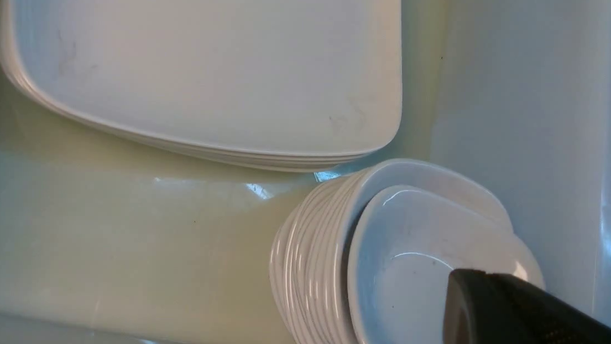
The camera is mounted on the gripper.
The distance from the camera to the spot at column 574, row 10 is 337mm.
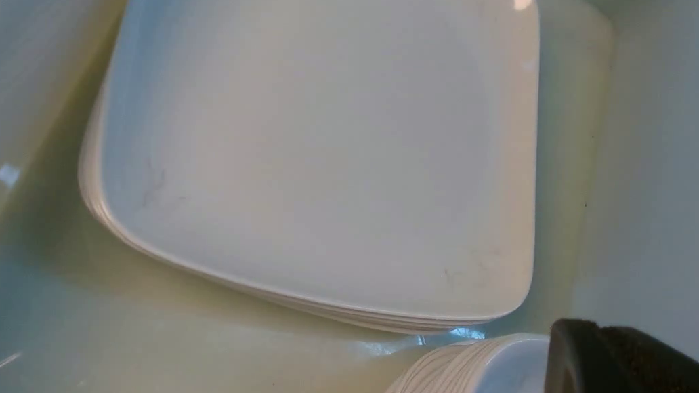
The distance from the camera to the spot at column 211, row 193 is 301mm.
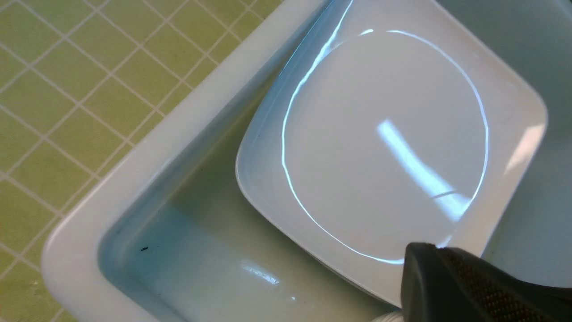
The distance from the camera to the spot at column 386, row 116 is 415mm.
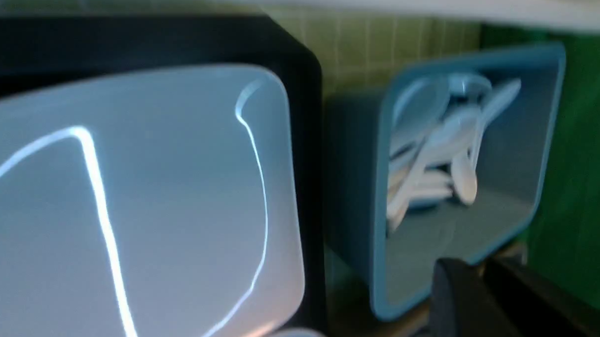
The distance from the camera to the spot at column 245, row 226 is 317mm.
